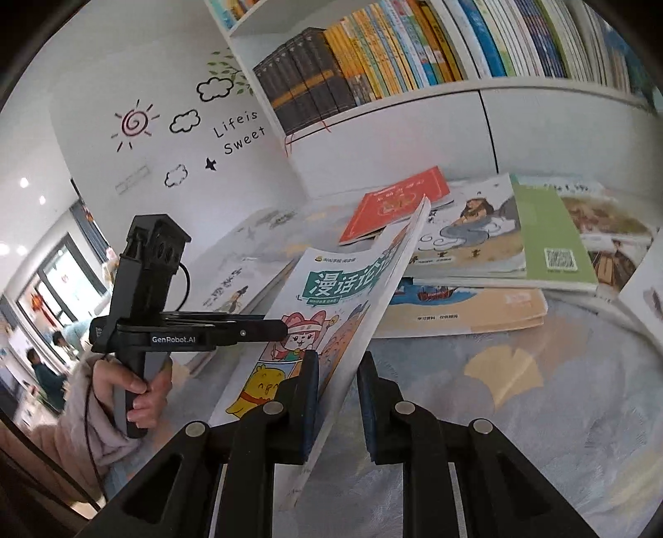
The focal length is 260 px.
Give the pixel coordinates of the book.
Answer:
[332,298]

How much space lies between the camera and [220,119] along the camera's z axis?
1385 millimetres

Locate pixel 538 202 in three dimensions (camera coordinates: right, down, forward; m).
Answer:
(0.245, -0.108, 0.219)

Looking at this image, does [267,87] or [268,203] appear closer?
[267,87]

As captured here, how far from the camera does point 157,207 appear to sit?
1207 mm

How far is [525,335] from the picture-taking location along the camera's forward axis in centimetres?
14.6

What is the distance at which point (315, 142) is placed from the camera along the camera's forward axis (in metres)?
0.54

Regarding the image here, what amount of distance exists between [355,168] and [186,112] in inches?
60.28

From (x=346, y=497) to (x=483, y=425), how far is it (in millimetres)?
103

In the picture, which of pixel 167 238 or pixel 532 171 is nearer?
pixel 167 238

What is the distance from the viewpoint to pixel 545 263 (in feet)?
0.51

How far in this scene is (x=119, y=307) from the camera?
148 millimetres

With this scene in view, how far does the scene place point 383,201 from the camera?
415 millimetres

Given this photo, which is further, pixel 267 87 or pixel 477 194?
pixel 267 87

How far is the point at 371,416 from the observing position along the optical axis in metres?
0.08

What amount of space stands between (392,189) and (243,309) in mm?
341

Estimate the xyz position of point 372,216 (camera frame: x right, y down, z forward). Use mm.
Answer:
(60, -119, 382)

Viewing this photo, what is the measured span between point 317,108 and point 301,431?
2.049 feet

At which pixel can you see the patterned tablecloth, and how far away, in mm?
(539, 393), 112 mm

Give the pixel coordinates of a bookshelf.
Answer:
(414, 54)
